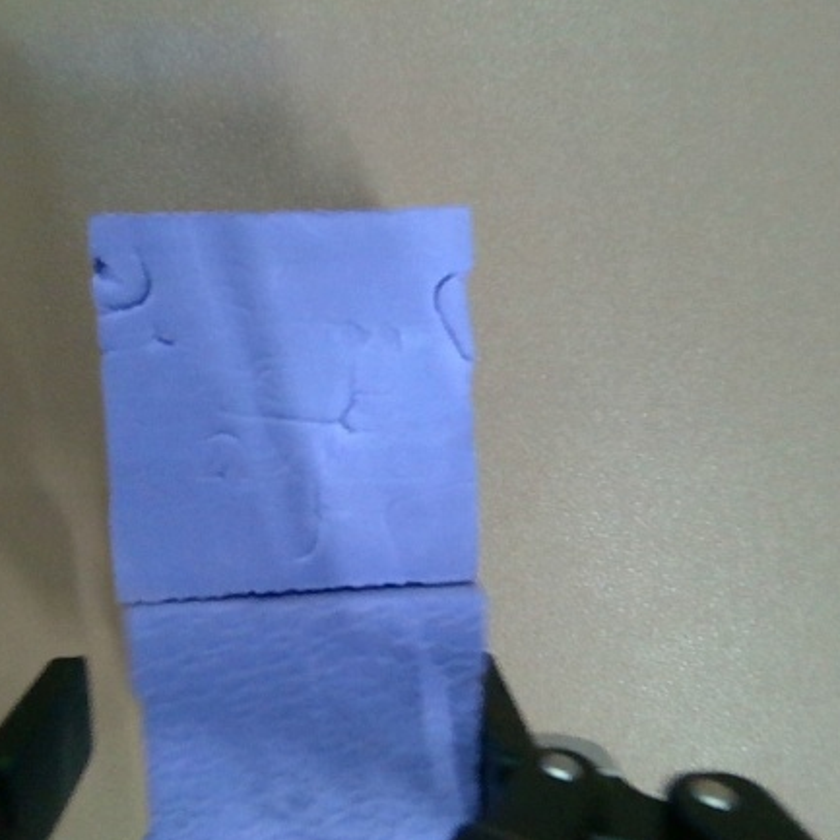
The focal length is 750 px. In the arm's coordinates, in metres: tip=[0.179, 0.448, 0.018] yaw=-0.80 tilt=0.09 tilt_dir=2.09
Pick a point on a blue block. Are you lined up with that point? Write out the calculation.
Blue block: pixel (311, 720)
Going straight down, the gripper lands at: (273, 677)
Gap right in the image ≈ 0.013 m
Gap up in the image ≈ 0.011 m, after correcting for the viewing angle (in raw pixels, the point is below the landing spot)
Image right, in the arm's axes = (cos(yaw), sin(yaw)) = (cos(-0.80), sin(-0.80)) = (0.697, -0.717)
Image up, in the arm's axes = (-sin(yaw), cos(yaw)) = (0.717, 0.697)
Move = gap right * image right + gap up * image up = 0.013 * (0.697, -0.717) + 0.011 * (0.717, 0.697) = (0.017, -0.002) m
New position = tip + move = (0.179, 0.448) + (0.017, -0.002) = (0.196, 0.446) m
Distance to move = sqrt(0.017^2 + (-0.002)^2) = 0.017 m
Lined up (within 0.02 m)? 0.017 < 0.02, so yes
